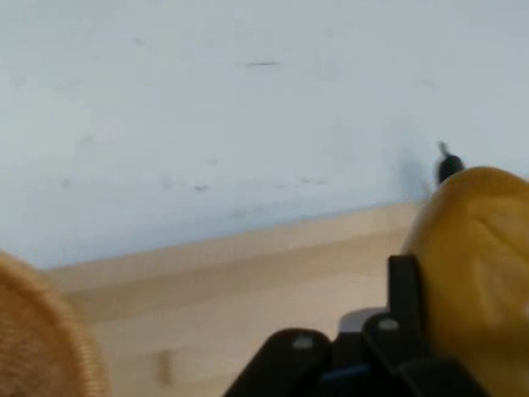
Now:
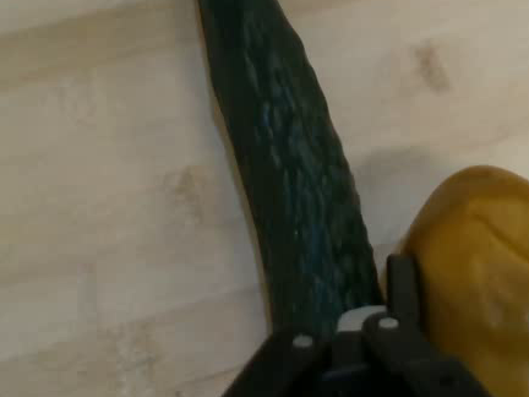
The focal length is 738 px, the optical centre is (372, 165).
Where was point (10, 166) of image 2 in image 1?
[329, 322]
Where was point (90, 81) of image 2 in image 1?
[373, 275]
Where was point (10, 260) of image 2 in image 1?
hidden
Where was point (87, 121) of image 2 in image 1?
[372, 299]
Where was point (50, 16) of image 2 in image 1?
[347, 234]
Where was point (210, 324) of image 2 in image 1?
out of view
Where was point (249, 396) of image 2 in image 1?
on the gripper
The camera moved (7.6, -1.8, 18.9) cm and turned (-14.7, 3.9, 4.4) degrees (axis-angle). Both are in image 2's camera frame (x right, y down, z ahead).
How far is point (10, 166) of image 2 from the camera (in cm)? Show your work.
In image 1: (329, 322)
Lens distortion: small
With the camera's turn undone = (329, 322) rotated by (14.7, -3.9, -4.4) degrees = (284, 135)
Shift in x = 284 - 10 = 274 px
Pixels from centre = 284 - 372 = -88 px
Depth = (focal length · move right - pixels from centre · move ahead) / shift = (738 · 7.6 - (-88) · 18.9) / 274 = (5608.8 - (-1663.2)) / 274 = 7272 / 274 = 26.5 cm
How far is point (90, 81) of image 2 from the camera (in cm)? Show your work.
In image 1: (373, 275)
Lens distortion: small
With the camera's turn undone = (373, 275) rotated by (14.7, -3.9, -4.4) degrees = (324, 86)
Shift in x = 324 - 90 = 234 px
Pixels from centre = 324 - 372 = -48 px
Depth = (focal length · move right - pixels from centre · move ahead) / shift = (738 · 7.6 - (-48) · 18.9) / 234 = (5608.8 - (-907.2)) / 234 = 6516 / 234 = 27.8 cm
